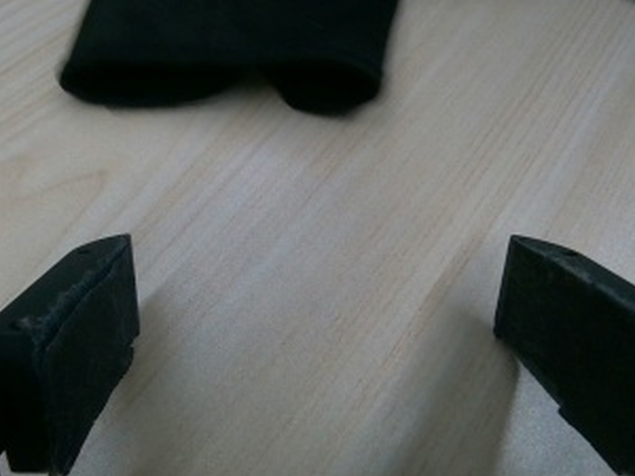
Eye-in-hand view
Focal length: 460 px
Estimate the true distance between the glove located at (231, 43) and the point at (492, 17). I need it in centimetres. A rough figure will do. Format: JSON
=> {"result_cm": 9}
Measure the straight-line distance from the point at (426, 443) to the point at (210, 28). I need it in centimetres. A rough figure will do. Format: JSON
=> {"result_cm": 13}
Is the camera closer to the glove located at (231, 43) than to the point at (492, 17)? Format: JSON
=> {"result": true}
